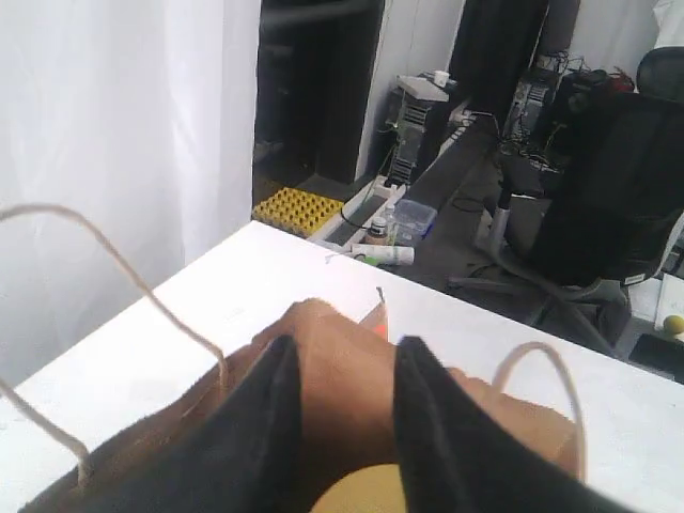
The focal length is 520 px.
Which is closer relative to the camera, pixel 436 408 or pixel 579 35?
pixel 436 408

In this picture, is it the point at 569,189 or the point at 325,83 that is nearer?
the point at 569,189

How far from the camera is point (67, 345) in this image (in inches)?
27.90

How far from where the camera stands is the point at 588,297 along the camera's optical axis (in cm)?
169.4

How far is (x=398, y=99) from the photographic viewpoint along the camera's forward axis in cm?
264.2

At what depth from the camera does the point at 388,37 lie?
7.957 ft

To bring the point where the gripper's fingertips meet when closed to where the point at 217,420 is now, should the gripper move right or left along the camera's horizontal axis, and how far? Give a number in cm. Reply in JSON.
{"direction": "left", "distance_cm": 2.1}

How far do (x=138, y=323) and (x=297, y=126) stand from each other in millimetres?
2122

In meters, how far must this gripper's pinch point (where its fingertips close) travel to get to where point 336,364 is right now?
0.192

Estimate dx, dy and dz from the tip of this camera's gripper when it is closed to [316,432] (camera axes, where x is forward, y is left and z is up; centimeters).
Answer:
(22.5, 1.7, -9.8)

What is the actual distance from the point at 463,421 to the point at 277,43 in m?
2.586

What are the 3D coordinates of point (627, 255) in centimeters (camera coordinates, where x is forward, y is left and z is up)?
(158.3, -85.5, -6.8)

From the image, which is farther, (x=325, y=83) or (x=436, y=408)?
(x=325, y=83)

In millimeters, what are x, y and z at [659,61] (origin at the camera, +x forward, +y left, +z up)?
(1311, -787, 424)

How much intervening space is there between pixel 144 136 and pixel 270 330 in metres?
0.515

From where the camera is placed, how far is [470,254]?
238.7 cm

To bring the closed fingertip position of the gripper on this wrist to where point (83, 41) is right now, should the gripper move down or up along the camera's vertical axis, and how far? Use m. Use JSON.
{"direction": "up", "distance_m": 0.240}

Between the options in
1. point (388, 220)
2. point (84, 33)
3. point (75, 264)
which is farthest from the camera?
point (388, 220)

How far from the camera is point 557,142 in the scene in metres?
3.841

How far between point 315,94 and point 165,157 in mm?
1872

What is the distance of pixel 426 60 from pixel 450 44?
47.0 centimetres

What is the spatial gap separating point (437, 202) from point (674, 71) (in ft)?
4.955

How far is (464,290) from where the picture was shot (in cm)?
211.8

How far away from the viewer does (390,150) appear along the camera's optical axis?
108.01 inches

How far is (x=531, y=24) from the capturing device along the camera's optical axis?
3.745 m

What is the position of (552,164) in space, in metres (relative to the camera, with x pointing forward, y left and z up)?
(3.721, -1.484, 0.486)

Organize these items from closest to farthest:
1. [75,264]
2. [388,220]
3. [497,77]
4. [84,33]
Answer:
[84,33] < [75,264] < [388,220] < [497,77]
